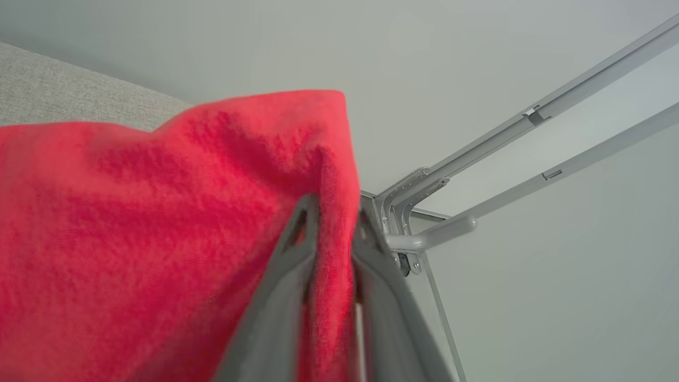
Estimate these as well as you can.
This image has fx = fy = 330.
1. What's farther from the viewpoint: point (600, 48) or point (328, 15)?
Point (600, 48).
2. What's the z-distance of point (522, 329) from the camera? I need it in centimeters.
65.2 cm from the camera.
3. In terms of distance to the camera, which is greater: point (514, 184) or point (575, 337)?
Point (514, 184) is the farther one.
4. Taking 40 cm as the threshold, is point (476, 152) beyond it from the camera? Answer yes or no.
yes
